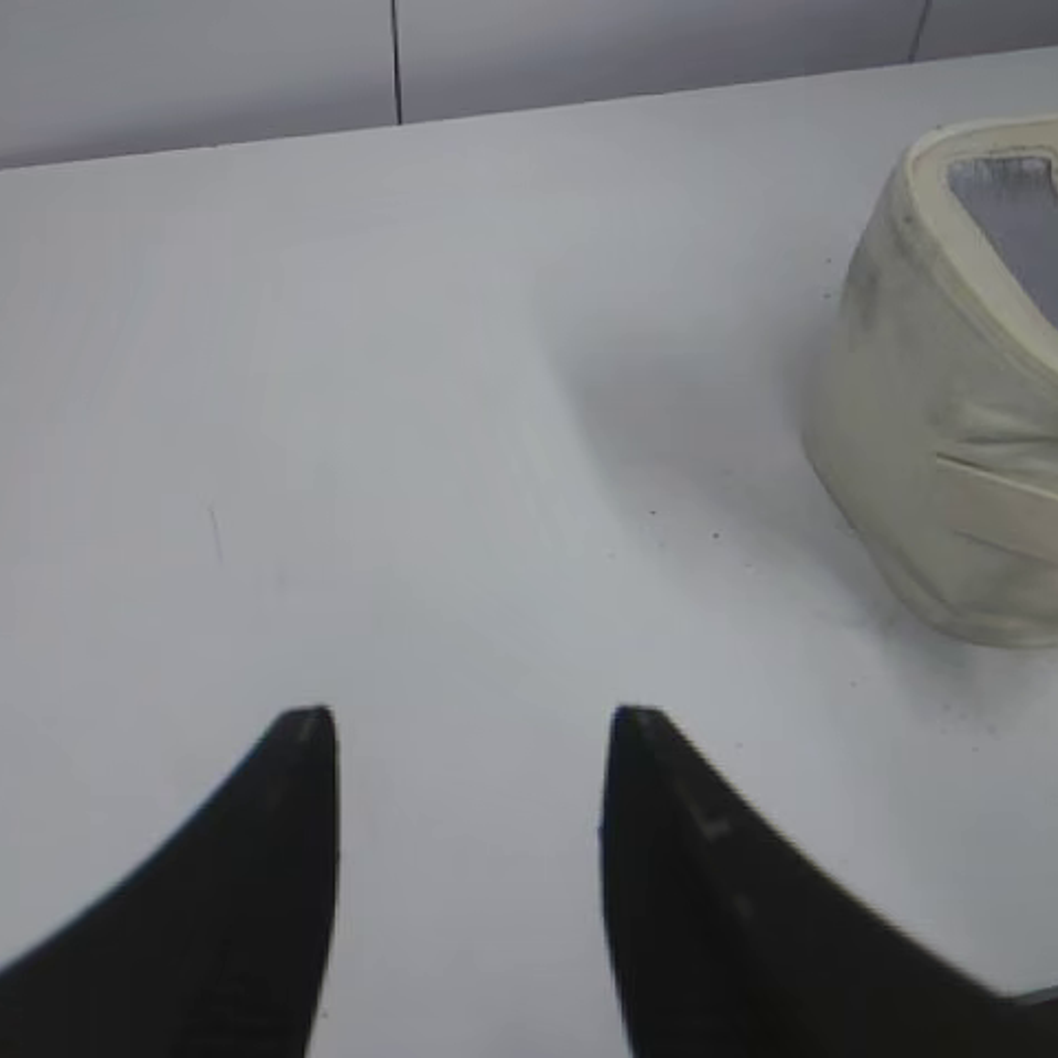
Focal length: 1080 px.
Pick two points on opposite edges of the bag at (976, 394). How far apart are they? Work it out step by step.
Real size ≈ 18.9 cm
Endpoints: (976, 124), (976, 640)
Size in pixels = 640 − 124 = 516 px
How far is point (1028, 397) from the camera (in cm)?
33.4
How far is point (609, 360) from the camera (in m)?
0.539
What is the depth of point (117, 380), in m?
0.536
